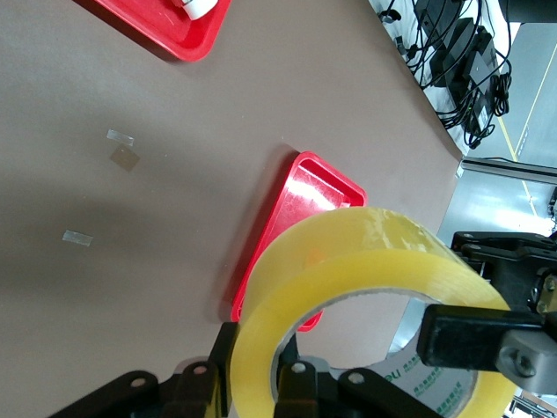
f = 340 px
Input: Estimate depth: the tape at (365, 262).
Output: 115 mm
